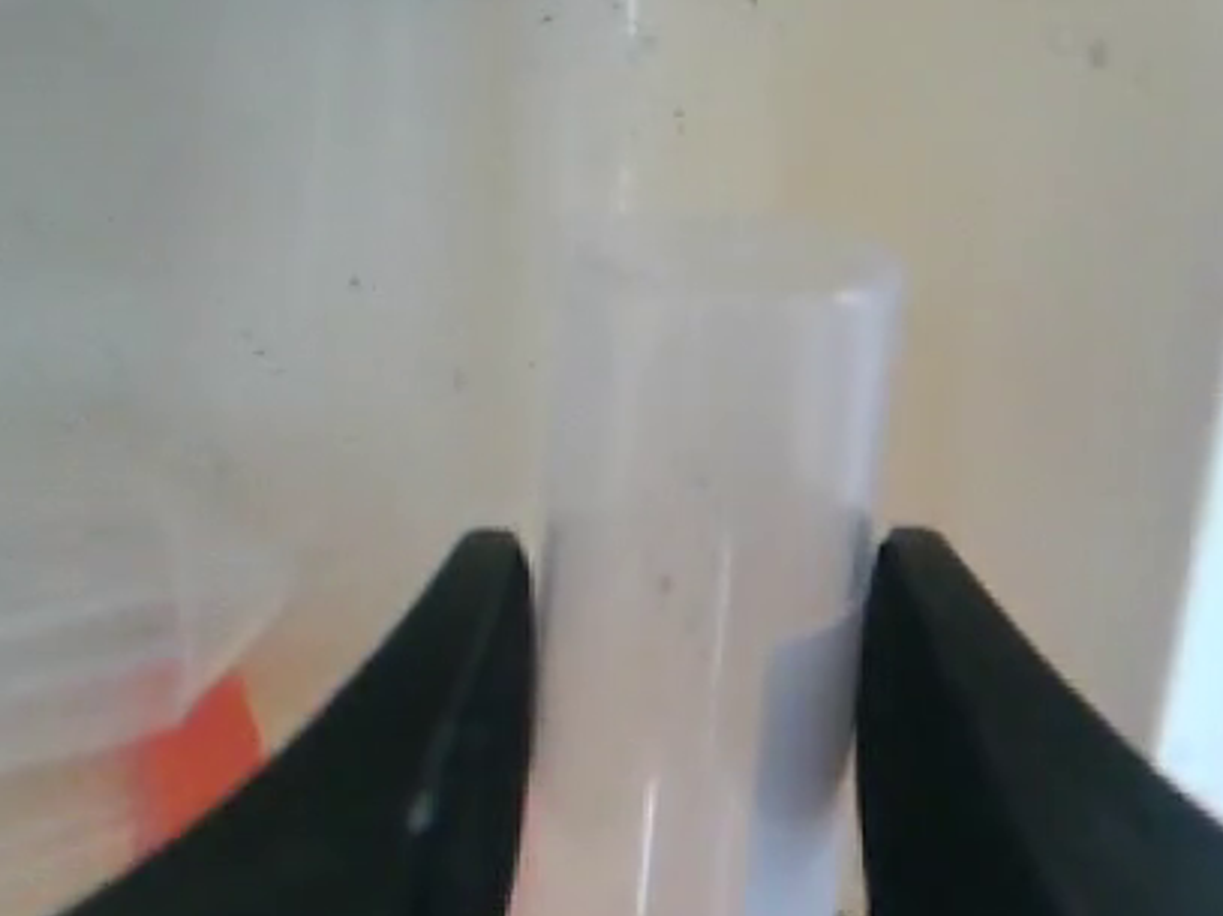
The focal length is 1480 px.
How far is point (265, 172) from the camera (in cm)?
16.8
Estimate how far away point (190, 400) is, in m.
0.172
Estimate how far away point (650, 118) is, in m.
0.189
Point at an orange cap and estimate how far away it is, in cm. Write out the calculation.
Location: (205, 761)
Opposite edges: (135, 807), (254, 715)
Size in the image = √((254 − 135)² + (807 − 715)²) = 150 px
Physical size ≈ 1.8 cm
Depth = focal length × physical size ÷ size in the image = 1480 × 1.8 ÷ 150 = 17.8 cm
